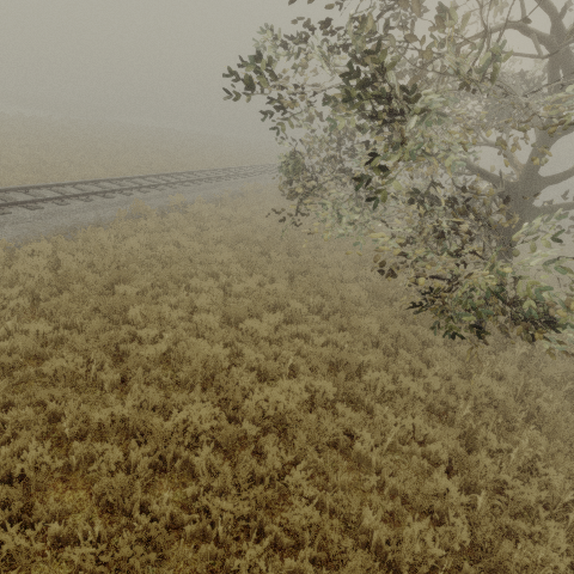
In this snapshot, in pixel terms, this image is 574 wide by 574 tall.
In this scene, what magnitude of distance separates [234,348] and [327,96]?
18.0 feet

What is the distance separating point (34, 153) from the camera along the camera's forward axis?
20437 millimetres

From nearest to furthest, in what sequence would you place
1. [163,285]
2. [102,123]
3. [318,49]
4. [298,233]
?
[318,49], [163,285], [298,233], [102,123]

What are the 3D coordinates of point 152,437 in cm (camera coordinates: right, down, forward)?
(-200, 220, 573)

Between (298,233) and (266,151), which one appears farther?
(266,151)

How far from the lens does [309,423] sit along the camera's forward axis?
6372 millimetres

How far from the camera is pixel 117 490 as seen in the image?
195 inches

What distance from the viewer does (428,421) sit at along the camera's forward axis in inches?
310

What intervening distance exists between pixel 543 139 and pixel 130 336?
36.2 ft

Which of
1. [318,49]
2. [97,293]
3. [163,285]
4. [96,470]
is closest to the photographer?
[96,470]

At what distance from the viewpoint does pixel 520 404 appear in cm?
851

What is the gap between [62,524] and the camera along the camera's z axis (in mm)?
4485

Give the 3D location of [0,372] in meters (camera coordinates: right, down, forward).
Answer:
(-4.84, 1.42, 6.39)

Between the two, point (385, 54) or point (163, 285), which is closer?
point (385, 54)

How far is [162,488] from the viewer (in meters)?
5.45

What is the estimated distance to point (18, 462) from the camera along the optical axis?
4.96m

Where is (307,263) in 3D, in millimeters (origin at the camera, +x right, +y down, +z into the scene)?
(704, -852, 13269)

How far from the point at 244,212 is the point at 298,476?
13.7 meters

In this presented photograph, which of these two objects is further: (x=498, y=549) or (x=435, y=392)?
(x=435, y=392)

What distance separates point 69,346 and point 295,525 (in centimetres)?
497

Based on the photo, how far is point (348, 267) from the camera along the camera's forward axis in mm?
13628

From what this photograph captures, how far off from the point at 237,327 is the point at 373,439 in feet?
14.3
